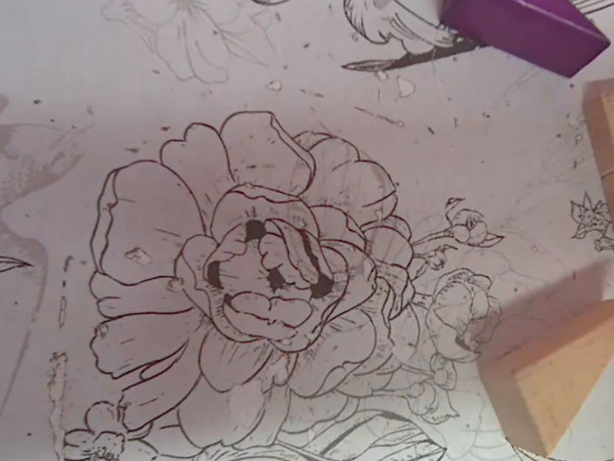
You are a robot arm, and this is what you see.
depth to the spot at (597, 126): 0.223 meters
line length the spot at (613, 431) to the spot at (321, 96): 0.163 meters
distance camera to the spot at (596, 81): 0.235 meters
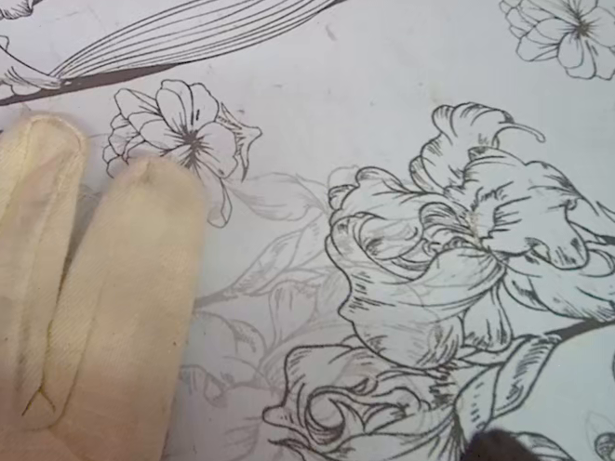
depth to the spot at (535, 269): 0.219 meters
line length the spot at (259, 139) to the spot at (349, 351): 0.074 meters
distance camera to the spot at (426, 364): 0.196 meters
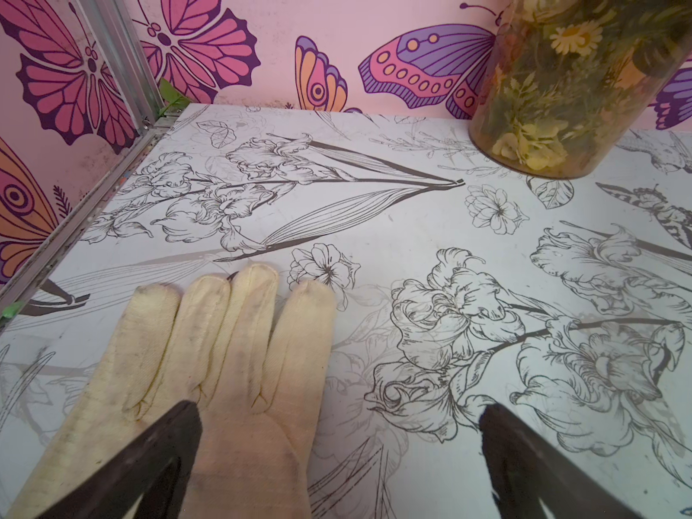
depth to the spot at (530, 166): 0.307 meters
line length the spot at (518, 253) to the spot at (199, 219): 0.273 meters
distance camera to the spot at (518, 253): 0.243 meters
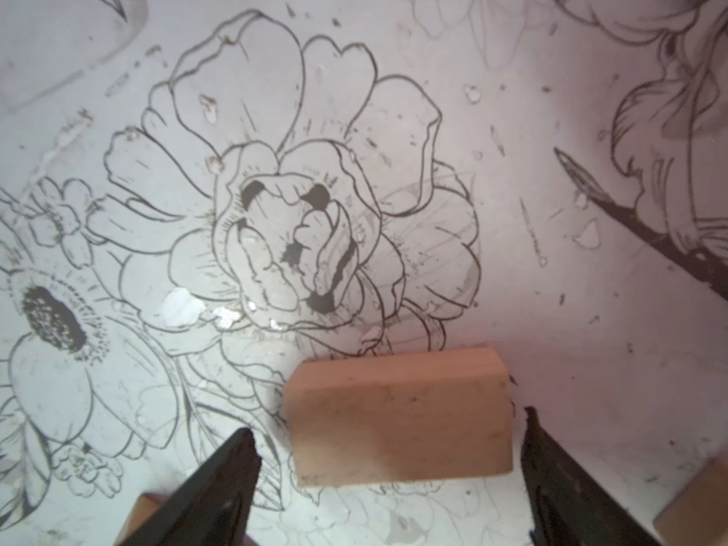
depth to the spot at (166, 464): 0.117 meters
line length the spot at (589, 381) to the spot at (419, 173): 0.076 meters
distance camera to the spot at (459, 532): 0.109 meters
